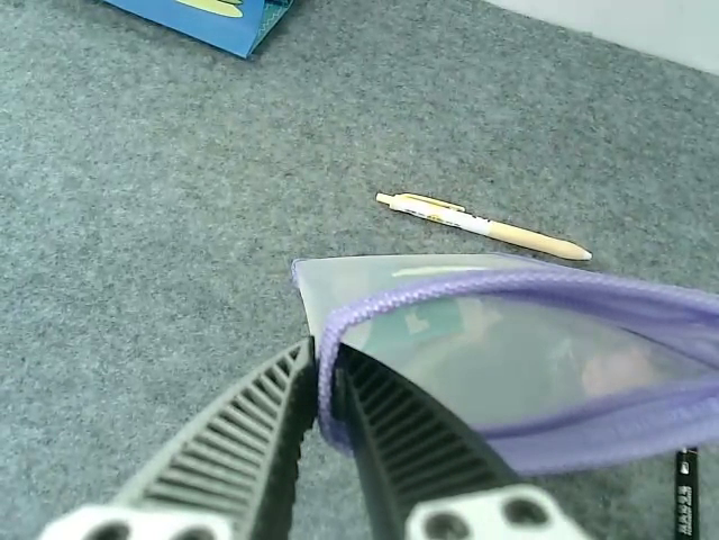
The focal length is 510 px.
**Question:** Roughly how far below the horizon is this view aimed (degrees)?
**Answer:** 65

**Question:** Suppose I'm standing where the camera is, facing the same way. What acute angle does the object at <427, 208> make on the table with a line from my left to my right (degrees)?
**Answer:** 16

